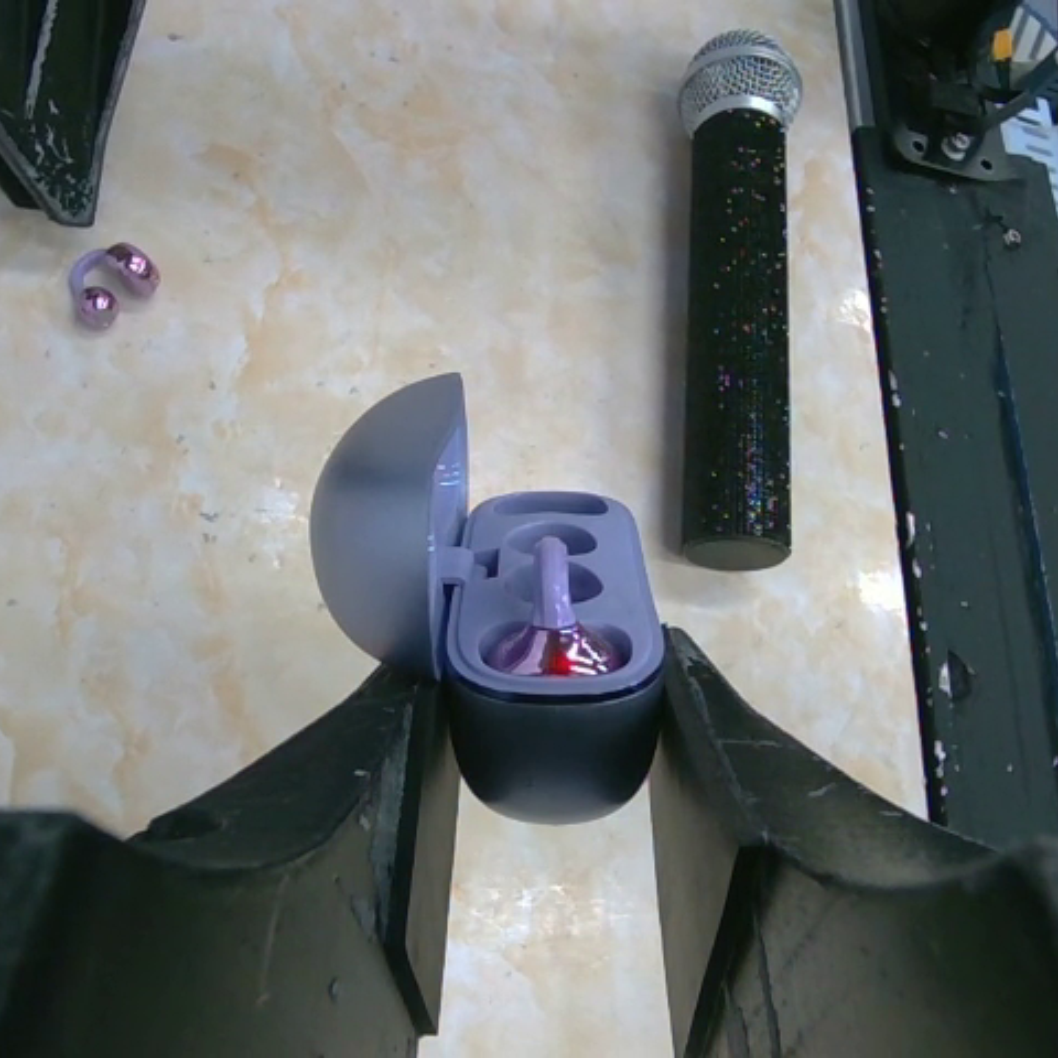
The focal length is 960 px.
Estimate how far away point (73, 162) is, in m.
0.291
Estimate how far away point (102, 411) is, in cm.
30.5
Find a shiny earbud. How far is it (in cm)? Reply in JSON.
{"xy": [124, 254], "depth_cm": 31.3}
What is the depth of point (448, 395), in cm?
13.9
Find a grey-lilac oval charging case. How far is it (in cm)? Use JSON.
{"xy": [422, 560], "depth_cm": 10.9}
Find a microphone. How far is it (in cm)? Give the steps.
Pixel: (739, 98)
Opposite edges: (688, 300), (787, 300)
Apparent size = 787 - 688 = 99 px
True size ≈ 3.8 cm
Depth = focal length × true size / apparent size = 960 × 3.8 / 99 = 36.8 cm
